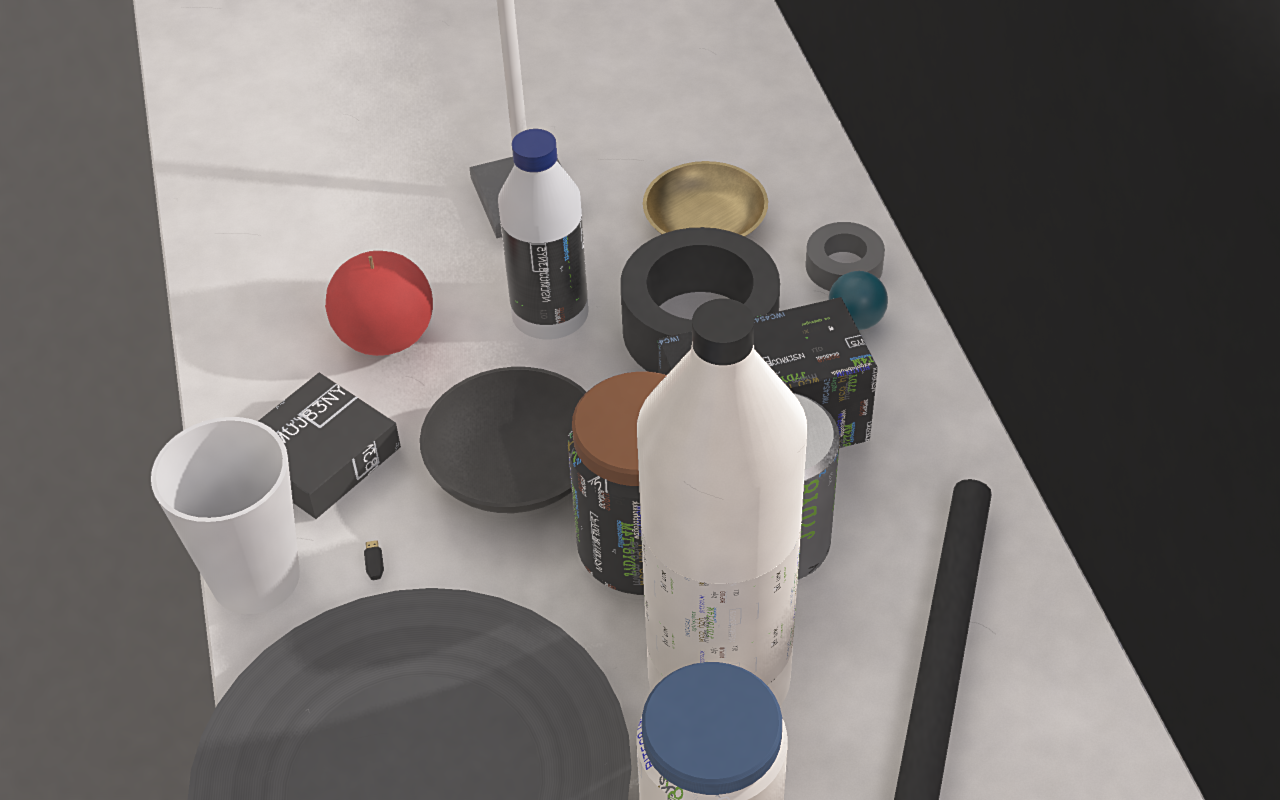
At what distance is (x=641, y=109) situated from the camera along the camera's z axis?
1437mm

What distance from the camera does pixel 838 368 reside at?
113.5 centimetres

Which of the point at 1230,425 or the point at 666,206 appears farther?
the point at 1230,425

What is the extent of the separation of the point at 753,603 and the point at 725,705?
0.190 feet

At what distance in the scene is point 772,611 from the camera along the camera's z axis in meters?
0.96

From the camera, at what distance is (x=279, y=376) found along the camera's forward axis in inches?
49.15

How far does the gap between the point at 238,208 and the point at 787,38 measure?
48.8 centimetres

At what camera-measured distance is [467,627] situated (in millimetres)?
1082

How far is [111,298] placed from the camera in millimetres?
2298

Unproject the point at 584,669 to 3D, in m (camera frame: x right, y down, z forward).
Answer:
(-0.034, 0.163, 1.053)

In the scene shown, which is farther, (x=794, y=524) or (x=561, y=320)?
(x=561, y=320)

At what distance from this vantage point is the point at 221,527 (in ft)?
3.36

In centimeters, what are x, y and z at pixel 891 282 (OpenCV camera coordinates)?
(18.7, -8.8, 129.4)

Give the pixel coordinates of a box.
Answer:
(329,441)

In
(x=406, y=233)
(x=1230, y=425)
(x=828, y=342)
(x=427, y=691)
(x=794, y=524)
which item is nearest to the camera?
(x=794, y=524)

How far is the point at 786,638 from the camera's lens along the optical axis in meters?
1.00

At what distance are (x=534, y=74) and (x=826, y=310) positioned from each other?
1.407 ft

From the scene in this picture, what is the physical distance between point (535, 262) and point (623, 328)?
87 mm
